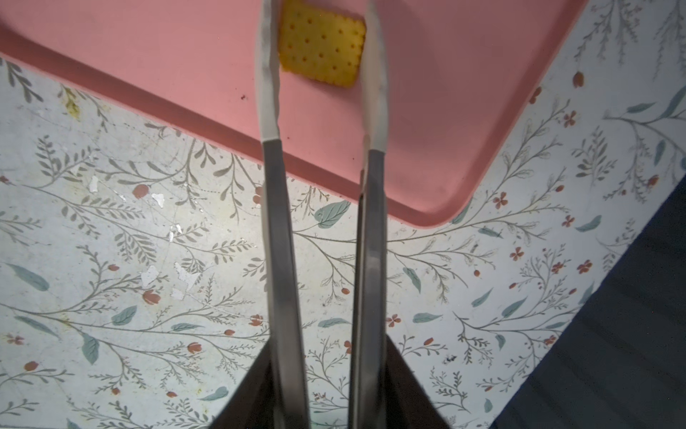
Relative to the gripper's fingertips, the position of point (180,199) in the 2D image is higher.
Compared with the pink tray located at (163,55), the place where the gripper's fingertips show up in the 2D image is lower.
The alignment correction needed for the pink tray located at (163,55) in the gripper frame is 9.4 cm to the left and 10.0 cm up.
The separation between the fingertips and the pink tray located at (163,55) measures 16.4 cm.
